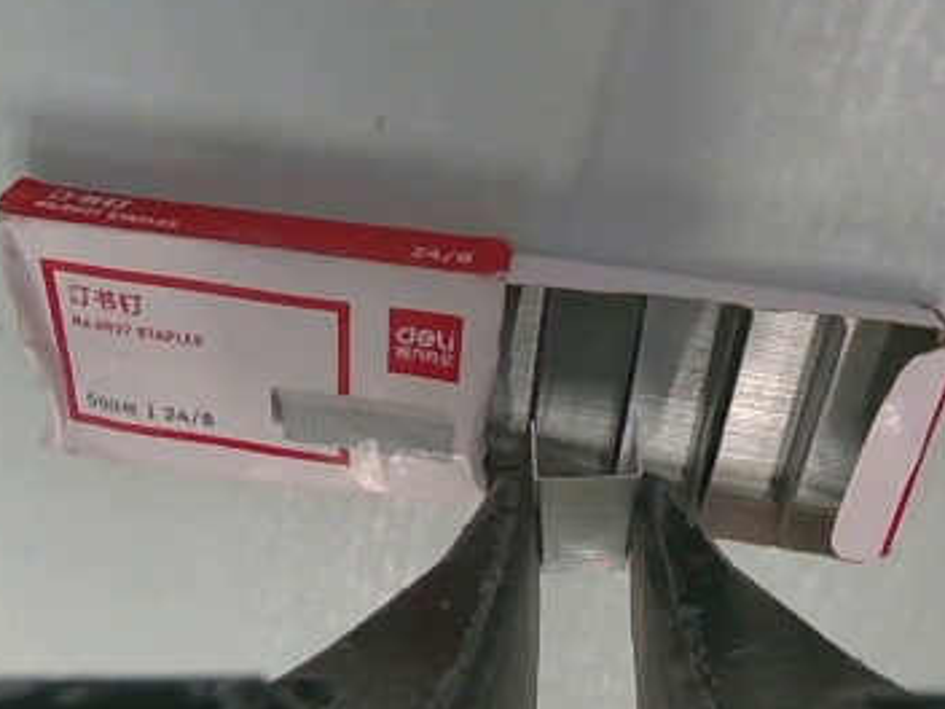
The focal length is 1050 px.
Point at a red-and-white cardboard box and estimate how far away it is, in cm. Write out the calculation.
Pixel: (221, 339)
Edge pixels: (451, 496), (485, 238)
Apparent size = sqrt((485 - 451)^2 + (496 - 238)^2) = 260 px
Physical size ≈ 3.8 cm
Distance = focal length * physical size / apparent size = 1050 * 3.8 / 260 = 15.3 cm
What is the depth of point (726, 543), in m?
0.17
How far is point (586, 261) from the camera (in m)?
0.14
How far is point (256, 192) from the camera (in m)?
0.14
